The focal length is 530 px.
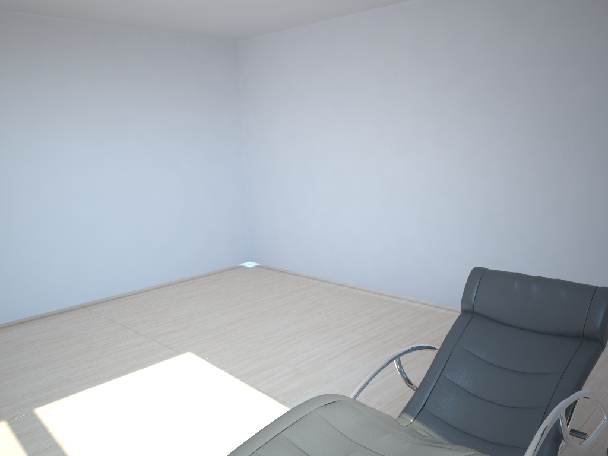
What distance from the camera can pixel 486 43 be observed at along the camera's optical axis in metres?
4.50

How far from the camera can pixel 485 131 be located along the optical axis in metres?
4.62

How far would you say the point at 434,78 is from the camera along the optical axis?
4.89 meters

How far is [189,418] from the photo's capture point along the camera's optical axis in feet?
10.9

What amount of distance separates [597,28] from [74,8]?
4.41 m

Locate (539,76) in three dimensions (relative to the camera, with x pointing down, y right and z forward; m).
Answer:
(-1.22, 1.90, 4.25)

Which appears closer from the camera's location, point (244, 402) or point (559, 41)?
point (244, 402)

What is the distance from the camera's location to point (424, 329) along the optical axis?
4.65m

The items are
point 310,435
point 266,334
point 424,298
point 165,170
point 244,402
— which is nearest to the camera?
point 310,435

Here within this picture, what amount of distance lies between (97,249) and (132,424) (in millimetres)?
2835

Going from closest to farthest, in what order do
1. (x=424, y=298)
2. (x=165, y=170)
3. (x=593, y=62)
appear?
(x=593, y=62)
(x=424, y=298)
(x=165, y=170)

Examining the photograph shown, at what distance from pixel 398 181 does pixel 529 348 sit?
2934 mm

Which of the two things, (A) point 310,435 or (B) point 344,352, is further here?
(B) point 344,352

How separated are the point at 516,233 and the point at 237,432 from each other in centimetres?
291

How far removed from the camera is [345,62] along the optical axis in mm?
5584

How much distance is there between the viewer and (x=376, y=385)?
366cm

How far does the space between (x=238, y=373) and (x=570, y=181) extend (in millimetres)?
3004

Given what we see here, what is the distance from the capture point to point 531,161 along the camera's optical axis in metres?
4.39

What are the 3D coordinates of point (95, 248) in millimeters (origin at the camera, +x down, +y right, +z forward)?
(220, -2233, 5649)

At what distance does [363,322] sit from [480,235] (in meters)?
1.34

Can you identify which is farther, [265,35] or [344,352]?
[265,35]

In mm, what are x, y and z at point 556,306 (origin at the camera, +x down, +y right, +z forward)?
(394, 1264, 2635)

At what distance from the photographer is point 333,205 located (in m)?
6.01
